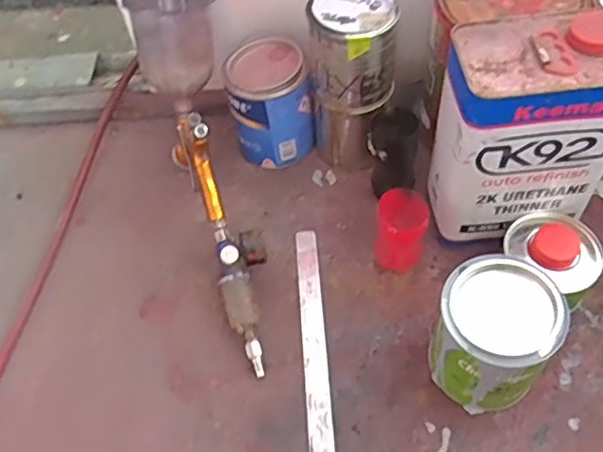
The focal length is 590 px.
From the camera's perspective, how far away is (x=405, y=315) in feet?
2.209

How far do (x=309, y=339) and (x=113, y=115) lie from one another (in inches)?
18.23

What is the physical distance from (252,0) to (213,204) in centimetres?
27.1

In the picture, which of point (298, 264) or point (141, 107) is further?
point (141, 107)

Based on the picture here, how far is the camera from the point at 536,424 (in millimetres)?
599

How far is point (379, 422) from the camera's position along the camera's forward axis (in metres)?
0.609

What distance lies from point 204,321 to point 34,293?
21.5cm

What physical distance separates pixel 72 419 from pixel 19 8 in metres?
0.814

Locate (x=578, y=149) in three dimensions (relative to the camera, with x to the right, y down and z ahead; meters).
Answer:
(0.272, -0.075, 0.580)

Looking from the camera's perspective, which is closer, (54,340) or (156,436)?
(156,436)

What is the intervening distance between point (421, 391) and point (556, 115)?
30.7 centimetres

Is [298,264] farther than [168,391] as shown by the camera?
Yes

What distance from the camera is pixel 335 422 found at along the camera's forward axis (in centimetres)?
61.6

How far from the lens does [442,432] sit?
602 mm

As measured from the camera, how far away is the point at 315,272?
0.715 meters

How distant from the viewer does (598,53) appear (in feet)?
1.762

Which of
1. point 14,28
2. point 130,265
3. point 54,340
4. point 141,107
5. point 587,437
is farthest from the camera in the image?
point 14,28

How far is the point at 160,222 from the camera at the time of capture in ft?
2.572

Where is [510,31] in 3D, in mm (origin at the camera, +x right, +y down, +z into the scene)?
(200, -186, 568)

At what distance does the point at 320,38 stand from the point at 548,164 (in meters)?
0.274

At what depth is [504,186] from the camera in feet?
2.040

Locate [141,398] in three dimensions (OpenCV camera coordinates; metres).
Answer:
(-0.172, 0.185, 0.634)

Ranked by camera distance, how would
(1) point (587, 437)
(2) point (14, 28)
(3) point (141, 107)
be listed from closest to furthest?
1. (1) point (587, 437)
2. (3) point (141, 107)
3. (2) point (14, 28)
